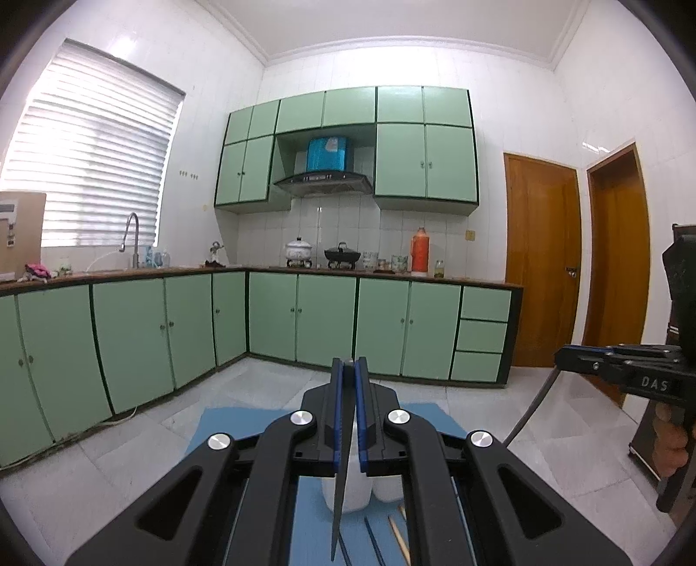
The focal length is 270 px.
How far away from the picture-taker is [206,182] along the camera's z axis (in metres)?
2.09

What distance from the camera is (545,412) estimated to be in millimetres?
1283

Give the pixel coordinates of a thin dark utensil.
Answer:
(341, 469)

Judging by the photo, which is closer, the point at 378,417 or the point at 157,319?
the point at 378,417

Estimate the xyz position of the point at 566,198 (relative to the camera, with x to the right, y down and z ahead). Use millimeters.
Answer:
(2136, -958, 1817)

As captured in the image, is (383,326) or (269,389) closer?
(269,389)

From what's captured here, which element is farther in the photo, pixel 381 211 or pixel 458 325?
pixel 381 211

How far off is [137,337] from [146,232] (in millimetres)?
923

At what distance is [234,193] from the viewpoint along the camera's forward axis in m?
2.16

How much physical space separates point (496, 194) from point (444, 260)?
812 millimetres

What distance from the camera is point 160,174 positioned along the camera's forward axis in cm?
155.8

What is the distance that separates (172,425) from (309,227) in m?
2.03

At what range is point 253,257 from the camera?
2.66 metres

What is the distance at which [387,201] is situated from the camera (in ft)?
6.49

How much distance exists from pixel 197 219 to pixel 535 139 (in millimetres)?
3347

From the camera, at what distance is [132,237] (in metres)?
1.37

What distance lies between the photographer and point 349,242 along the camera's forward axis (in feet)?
7.85

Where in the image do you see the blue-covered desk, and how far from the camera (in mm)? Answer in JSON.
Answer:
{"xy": [226, 424], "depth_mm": 479}

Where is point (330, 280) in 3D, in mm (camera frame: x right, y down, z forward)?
(-125, -117, 1923)

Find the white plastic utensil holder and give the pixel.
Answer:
[349, 491]
